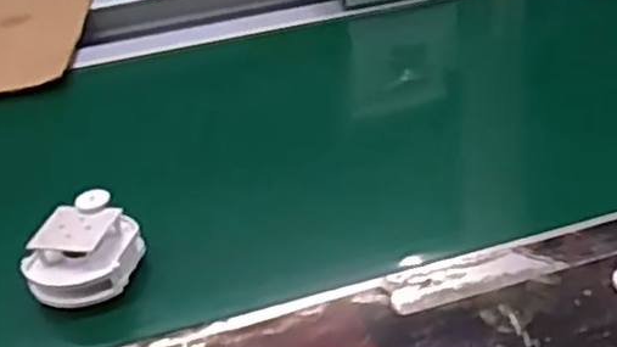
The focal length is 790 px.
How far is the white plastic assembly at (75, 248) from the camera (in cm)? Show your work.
Endpoints: (38, 301), (127, 215)
True span ~ 7.8 cm
Span in the image = sqrt((127 - 38)**2 + (301 - 215)**2) = 124 px
Distance = focal length * true span / span in the image = 790 * 7.8 / 124 = 49.7 cm
